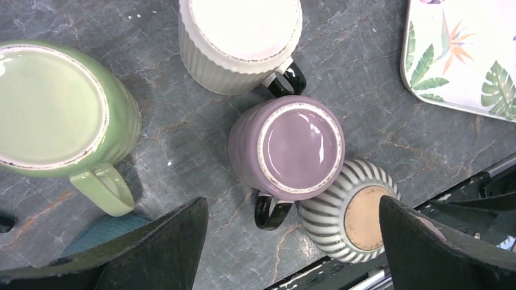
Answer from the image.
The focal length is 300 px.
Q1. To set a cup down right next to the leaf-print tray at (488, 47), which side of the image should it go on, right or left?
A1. right

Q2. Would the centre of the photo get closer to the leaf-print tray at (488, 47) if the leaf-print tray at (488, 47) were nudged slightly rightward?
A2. no

